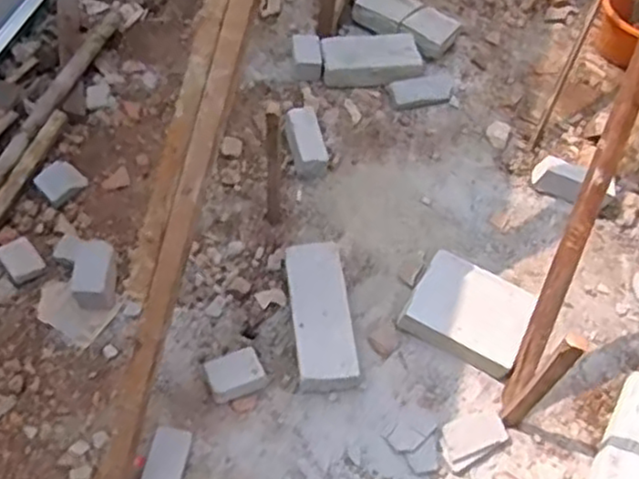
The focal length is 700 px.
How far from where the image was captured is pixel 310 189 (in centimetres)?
177.9

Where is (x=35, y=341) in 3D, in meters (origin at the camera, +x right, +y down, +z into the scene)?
(-0.626, 0.226, 1.531)

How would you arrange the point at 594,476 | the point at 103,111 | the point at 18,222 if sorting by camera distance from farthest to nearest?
1. the point at 103,111
2. the point at 18,222
3. the point at 594,476

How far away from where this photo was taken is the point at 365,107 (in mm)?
1920

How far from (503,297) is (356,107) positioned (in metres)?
0.674

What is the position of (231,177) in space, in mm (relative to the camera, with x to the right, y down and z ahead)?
(-223, -157, 1762)

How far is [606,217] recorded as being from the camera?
185.2 centimetres

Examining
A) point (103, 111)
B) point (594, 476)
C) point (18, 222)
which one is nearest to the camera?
point (594, 476)

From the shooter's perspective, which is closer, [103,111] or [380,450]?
[380,450]

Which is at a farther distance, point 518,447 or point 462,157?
point 462,157

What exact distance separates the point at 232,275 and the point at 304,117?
0.482 m

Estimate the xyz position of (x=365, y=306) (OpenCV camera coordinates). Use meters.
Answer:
(0.106, 0.156, 1.634)

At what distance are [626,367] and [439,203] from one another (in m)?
0.581

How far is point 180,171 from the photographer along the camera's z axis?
1.184 meters

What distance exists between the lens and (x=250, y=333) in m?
1.614

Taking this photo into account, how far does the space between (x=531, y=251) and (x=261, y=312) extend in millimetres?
691

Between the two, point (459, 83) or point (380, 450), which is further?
point (459, 83)

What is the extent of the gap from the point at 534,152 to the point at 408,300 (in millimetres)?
616

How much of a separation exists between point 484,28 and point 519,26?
109 mm

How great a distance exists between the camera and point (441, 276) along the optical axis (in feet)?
5.233

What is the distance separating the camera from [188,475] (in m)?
1.419

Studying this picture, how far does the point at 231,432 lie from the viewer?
57.67 inches

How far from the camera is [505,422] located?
1.503 meters
